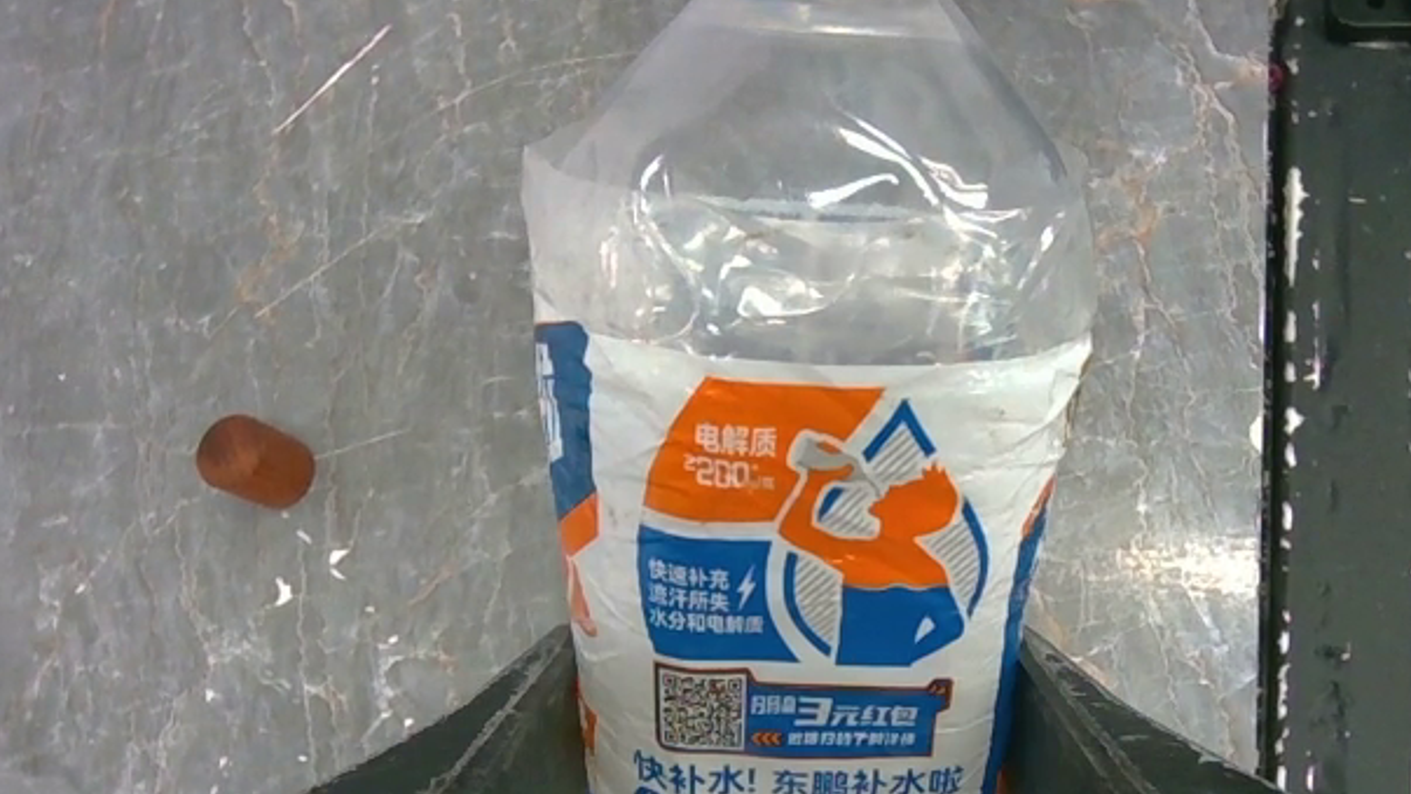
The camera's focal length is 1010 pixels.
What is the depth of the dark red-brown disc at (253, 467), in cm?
37.1
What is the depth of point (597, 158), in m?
0.098
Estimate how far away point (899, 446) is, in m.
0.098
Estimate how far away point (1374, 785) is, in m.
0.302
